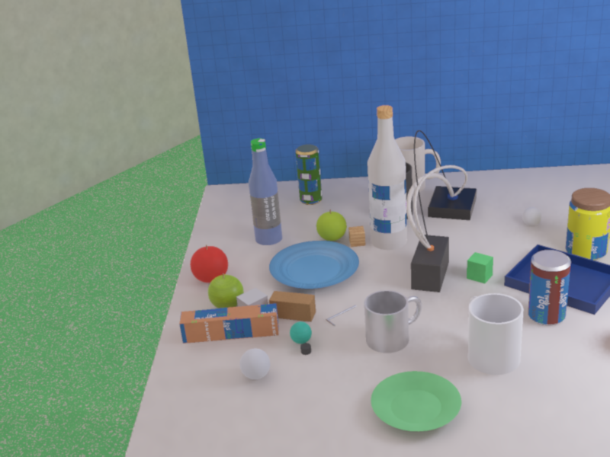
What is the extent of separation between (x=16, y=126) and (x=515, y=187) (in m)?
2.370

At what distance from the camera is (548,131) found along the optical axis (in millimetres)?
2101

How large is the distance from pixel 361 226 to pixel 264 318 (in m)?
0.380

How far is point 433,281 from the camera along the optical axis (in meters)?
1.624

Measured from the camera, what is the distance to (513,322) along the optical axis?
1.367 metres

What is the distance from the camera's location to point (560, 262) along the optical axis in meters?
1.471

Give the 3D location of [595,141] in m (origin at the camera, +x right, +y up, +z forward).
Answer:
(0.718, 0.216, 2.110)

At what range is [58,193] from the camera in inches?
151.74

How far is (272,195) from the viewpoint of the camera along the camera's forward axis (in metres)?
1.789

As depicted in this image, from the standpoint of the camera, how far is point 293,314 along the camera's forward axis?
158.5cm

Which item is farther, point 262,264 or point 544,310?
point 262,264

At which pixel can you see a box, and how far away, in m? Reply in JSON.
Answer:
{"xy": [229, 323], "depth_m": 1.536}

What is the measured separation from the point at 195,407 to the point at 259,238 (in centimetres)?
52.1

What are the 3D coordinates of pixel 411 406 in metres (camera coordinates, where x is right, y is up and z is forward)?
(0.169, -0.283, 1.356)

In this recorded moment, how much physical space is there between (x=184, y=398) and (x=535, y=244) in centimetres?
79.5

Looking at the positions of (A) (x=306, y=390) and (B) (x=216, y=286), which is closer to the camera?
(A) (x=306, y=390)

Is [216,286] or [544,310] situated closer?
[544,310]

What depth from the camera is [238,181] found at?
86.56 inches
